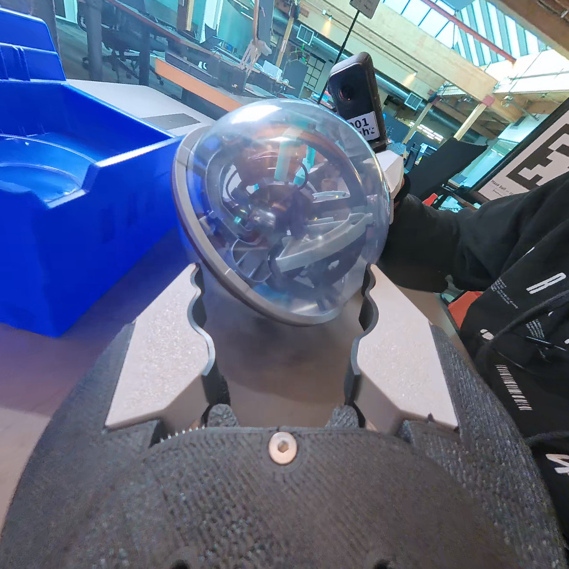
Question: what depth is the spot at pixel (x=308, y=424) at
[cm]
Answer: 16.6 centimetres

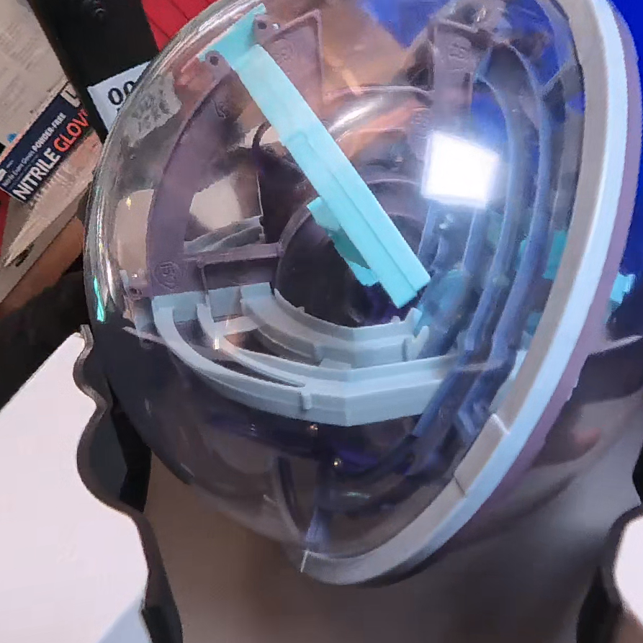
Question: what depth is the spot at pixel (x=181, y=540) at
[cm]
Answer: 30.8 centimetres

